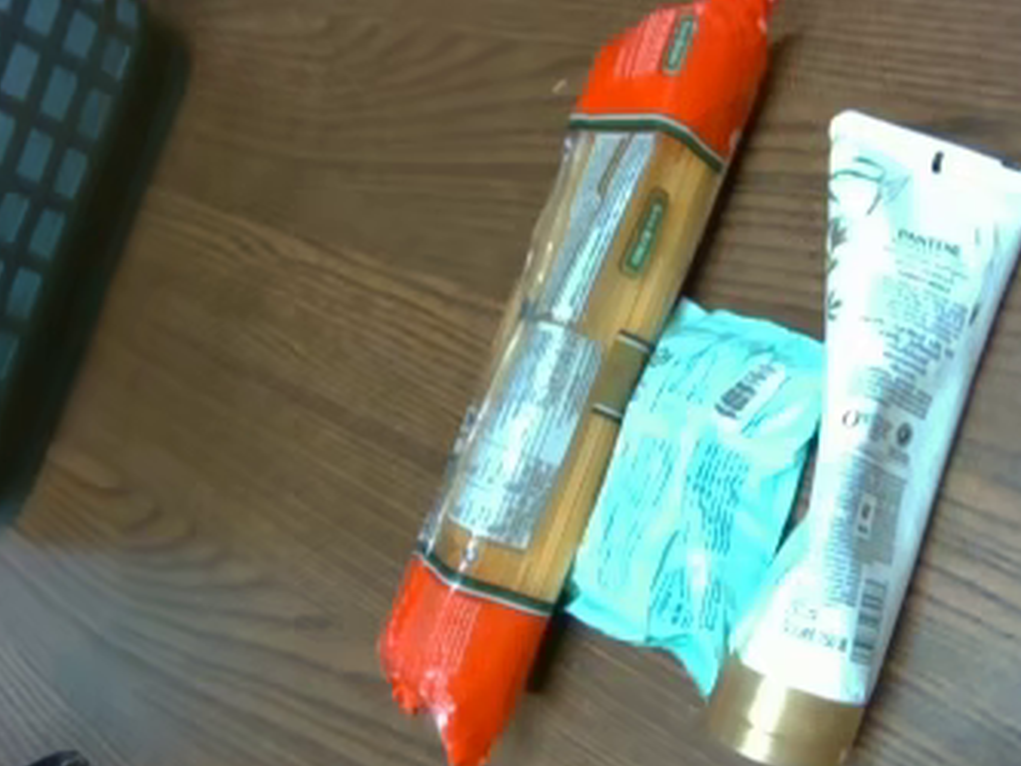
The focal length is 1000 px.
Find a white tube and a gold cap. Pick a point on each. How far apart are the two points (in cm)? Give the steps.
White tube: pixel (933, 206), depth ≈ 31.5 cm
Gold cap: pixel (789, 727), depth ≈ 30.1 cm
Offset across the image ≈ 16.9 cm
Depth offset = 31.5 - 30.1 = 1.4 cm
Distance = sqrt(offset across the image^2 + depth offset^2) = sqrt(16.9^2 + 1.4^2) = 17.0 cm
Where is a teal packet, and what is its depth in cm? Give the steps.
Location: (688, 522)
Edge pixels: (645, 644), (756, 319)
Size in pixels = sqrt((756 - 645)^2 + (644 - 319)^2) = 343 px
True size ≈ 12.5 cm
Distance from the camera = focal length * true size / size in pixels = 1000 * 12.5 / 343 = 36.4 cm
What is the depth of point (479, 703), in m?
0.355
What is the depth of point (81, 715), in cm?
53.2
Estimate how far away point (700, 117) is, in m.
0.359
